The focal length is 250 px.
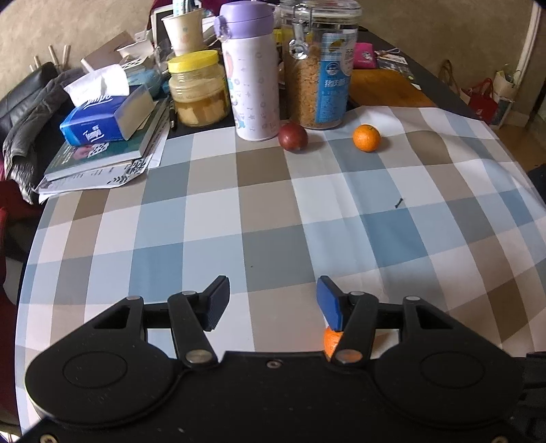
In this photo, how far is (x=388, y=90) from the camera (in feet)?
1.29

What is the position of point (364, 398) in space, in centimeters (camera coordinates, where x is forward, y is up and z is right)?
(4.4, -3.9, 2.0)

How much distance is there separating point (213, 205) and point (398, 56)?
27.18 inches

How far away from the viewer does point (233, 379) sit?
2.05 inches

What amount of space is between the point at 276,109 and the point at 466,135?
0.35 m

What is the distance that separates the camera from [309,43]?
238mm

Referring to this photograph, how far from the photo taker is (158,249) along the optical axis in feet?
0.84

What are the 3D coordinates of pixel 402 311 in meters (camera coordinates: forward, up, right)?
(0.086, -0.035, 0.050)

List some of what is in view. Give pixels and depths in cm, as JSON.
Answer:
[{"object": "tissue pack", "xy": [102, 119], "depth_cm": 30.2}]

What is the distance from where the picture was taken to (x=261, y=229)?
0.864 feet

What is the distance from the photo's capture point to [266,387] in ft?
0.16

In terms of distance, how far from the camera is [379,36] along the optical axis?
1121 millimetres

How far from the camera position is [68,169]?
328 millimetres

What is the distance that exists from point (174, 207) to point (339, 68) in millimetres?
263

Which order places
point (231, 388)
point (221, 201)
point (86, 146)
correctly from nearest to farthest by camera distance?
1. point (231, 388)
2. point (221, 201)
3. point (86, 146)

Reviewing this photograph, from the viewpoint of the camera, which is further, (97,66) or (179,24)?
(97,66)

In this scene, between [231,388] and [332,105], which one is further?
[332,105]

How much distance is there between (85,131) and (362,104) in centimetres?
46.4
